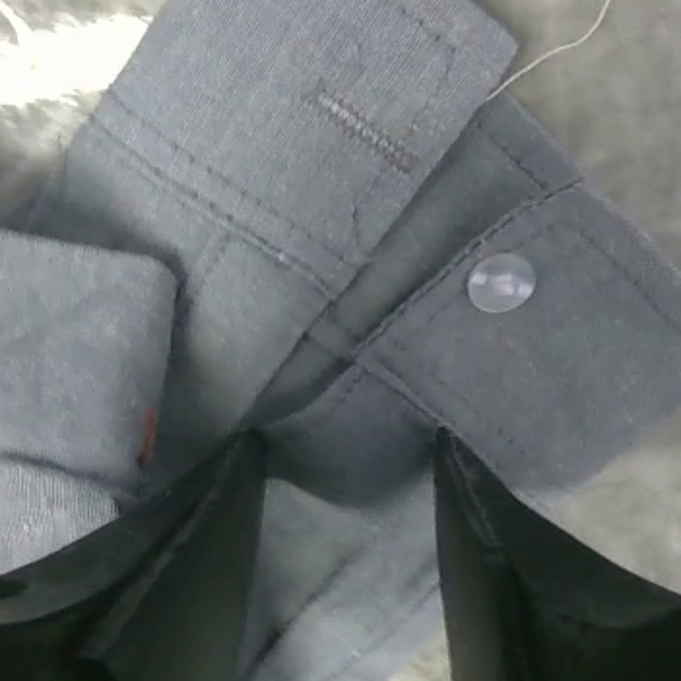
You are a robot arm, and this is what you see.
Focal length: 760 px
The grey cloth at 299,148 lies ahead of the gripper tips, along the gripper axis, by 0.02 meters.
